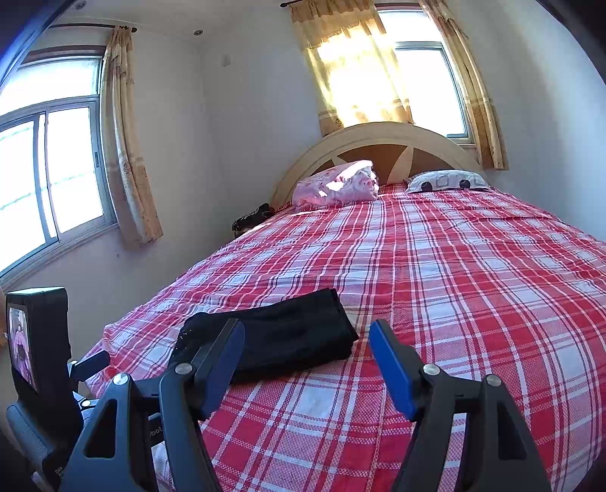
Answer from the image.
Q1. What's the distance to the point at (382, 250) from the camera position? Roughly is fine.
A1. Roughly 60 cm

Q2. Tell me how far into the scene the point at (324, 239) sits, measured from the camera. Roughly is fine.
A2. Roughly 84 cm

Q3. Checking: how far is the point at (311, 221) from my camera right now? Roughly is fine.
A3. Roughly 113 cm

